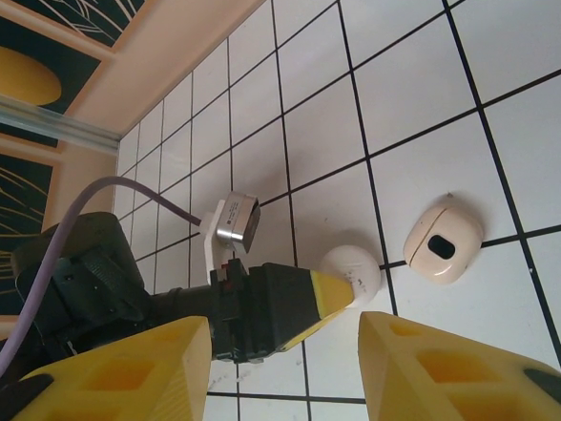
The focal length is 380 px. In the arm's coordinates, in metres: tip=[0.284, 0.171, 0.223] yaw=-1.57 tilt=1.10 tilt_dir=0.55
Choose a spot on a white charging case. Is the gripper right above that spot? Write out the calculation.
White charging case: at (445, 239)
Spot straight below the gripper: (534, 341)
Error right in the image ≈ -0.031 m
Error up in the image ≈ 0.067 m
Image right, in the arm's axes = (cos(yaw), sin(yaw)) = (cos(-1.57), sin(-1.57)) = (0.001, -1.000)
Image up, in the arm's axes = (-sin(yaw), cos(yaw)) = (1.000, 0.001)
Move = error right × image right + error up × image up = -0.031 × (0.001, -1.000) + 0.067 × (1.000, 0.001) = (0.067, 0.031) m
Target = tip + move = (0.284, 0.171) + (0.067, 0.031) = (0.351, 0.202) m
Distance to move = √(0.067² + 0.031²) = 0.074 m
Lined up (within 0.02 m)? 0.074 ≥ 0.02, so no
